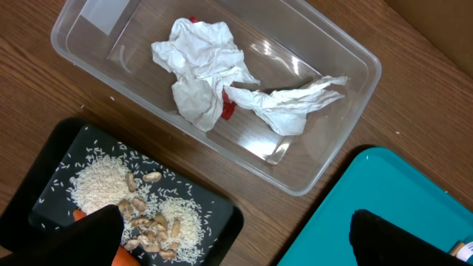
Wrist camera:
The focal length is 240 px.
How far does the camera sit from the black tray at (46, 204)?
(A) 32.9 cm
(B) 59.0 cm
A
The black tray is on the left or the right of the end effector?
(A) left
(B) right
A
